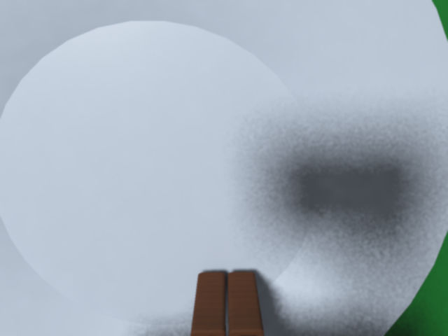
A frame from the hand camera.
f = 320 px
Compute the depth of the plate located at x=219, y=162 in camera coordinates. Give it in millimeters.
Close to 101 mm.
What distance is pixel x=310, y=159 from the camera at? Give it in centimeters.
That's 10 cm.
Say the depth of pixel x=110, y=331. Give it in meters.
0.12 m.
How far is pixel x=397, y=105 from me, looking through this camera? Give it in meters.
Around 0.09 m.
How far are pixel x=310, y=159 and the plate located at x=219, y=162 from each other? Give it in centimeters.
About 3 cm.
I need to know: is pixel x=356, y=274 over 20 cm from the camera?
No
